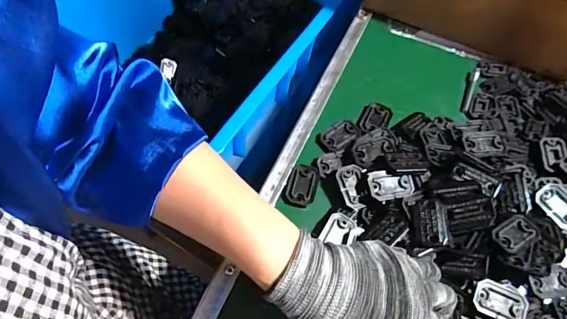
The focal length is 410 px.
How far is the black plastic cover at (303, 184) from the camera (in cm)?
38.4
